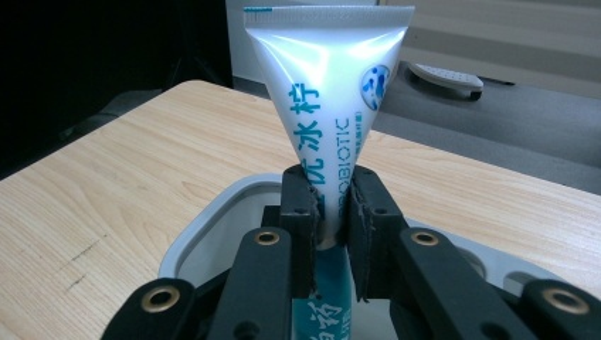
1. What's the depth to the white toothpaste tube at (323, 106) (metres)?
0.079 m
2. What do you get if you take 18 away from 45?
Taking 18 away from 45 leaves 27.
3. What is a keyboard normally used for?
A keyboard is normally used for typing text and commands into a computer.
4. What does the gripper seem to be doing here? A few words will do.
Gripping a tube over a tray
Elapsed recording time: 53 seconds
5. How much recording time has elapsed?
The elapsed recording time is 53 seconds.
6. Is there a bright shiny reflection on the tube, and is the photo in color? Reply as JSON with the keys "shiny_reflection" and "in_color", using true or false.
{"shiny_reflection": true, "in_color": true}
